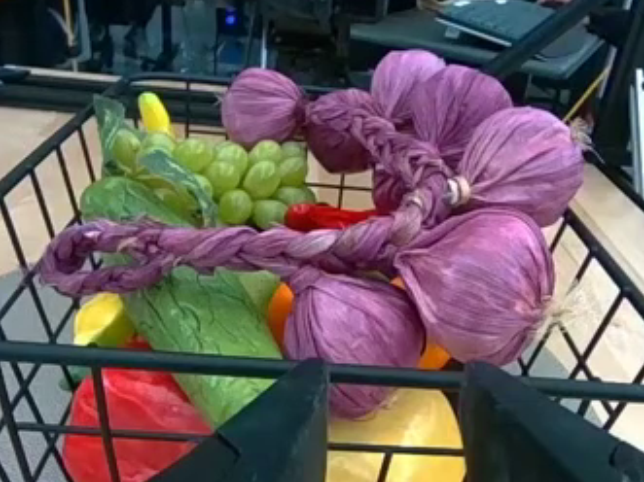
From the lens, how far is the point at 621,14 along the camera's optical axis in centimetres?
67.9

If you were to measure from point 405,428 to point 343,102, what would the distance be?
205 mm

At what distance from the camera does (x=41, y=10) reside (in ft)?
7.656

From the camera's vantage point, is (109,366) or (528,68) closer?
(109,366)

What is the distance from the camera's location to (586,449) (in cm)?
6.8

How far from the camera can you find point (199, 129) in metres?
0.691

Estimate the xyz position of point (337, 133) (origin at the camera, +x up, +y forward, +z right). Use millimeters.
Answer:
(60, 355, 9)

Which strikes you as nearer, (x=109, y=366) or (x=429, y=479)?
(x=109, y=366)

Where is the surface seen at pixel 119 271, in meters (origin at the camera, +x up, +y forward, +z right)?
(-0.011, 0.220, -0.070)

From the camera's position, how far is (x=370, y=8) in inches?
20.61

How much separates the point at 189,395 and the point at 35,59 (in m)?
2.417

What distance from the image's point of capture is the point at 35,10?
7.539 ft

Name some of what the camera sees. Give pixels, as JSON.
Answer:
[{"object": "red pepper", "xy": [131, 418]}]

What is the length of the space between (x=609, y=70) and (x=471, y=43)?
31.5 cm

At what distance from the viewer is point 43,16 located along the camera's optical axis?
2.354 m

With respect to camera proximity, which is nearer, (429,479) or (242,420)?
(242,420)

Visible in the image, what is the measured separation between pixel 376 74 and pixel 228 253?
0.189 meters

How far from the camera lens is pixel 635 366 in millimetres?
372
